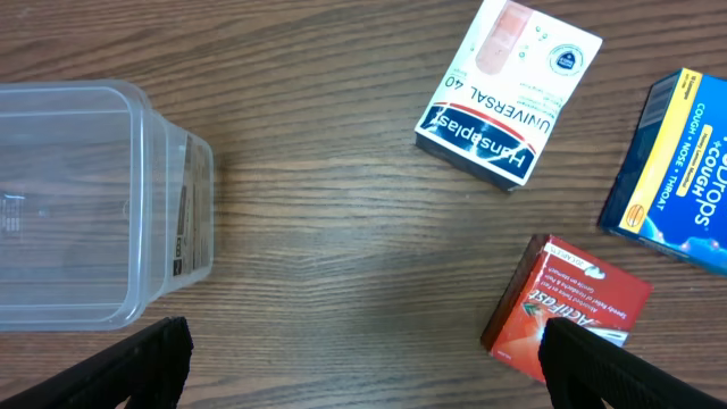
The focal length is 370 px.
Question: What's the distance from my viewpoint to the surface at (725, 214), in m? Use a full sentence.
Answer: The estimated depth of the surface at (725, 214) from the camera is 0.225 m.

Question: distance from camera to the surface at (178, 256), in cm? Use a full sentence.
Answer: From the lens, the surface at (178, 256) is about 22.6 cm away.

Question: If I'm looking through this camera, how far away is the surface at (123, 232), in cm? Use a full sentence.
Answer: Relative to the camera, the surface at (123, 232) sits at a depth of 29.6 cm.

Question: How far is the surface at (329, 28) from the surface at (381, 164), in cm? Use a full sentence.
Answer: The surface at (329, 28) and the surface at (381, 164) are 11.5 cm apart.

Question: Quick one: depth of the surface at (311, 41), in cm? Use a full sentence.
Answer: The z-distance from the camera to the surface at (311, 41) is 28.9 cm.

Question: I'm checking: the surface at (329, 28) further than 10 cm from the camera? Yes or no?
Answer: Yes

